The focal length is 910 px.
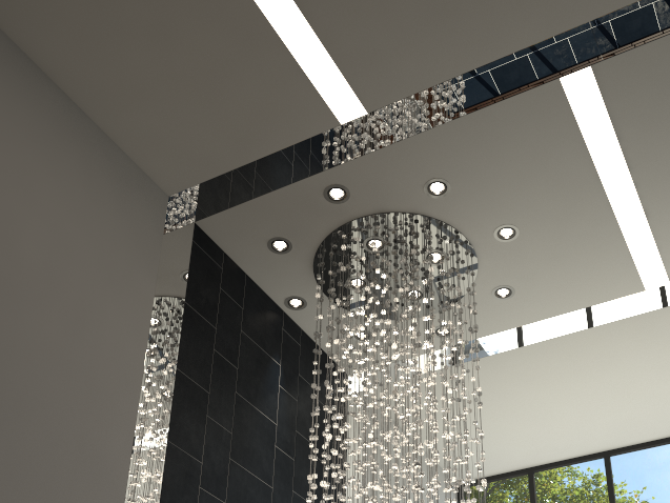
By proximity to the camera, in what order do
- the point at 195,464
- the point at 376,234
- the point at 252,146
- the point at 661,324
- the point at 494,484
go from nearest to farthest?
the point at 195,464 → the point at 252,146 → the point at 376,234 → the point at 661,324 → the point at 494,484

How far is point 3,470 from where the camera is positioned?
15.1ft

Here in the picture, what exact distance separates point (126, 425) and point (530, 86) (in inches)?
129

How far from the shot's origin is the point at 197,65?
19.7 ft

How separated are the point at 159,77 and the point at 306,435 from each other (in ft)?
9.88

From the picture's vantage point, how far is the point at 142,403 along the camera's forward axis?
576 centimetres

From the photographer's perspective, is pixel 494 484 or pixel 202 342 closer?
pixel 202 342

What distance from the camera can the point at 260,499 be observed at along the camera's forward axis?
6545 mm

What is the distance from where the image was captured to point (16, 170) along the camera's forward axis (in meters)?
5.52

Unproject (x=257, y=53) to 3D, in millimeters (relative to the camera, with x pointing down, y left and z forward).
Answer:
(-1144, 456, 5904)

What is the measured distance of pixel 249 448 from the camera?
6651mm

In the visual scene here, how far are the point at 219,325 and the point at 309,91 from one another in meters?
1.84

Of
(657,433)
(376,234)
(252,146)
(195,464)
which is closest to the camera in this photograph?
(195,464)

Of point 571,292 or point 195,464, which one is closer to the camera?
point 195,464

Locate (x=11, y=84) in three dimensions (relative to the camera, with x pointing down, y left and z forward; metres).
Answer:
(-0.92, 1.87, 5.76)

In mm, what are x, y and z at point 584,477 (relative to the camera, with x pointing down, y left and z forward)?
(2399, -2713, 9506)

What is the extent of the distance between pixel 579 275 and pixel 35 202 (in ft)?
13.5

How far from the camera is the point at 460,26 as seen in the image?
570 cm

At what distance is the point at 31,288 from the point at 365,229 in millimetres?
2632

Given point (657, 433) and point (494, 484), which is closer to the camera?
point (657, 433)

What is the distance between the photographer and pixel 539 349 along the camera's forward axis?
8141mm

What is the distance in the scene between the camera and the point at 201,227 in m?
7.08

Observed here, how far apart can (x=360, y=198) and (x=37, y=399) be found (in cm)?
280
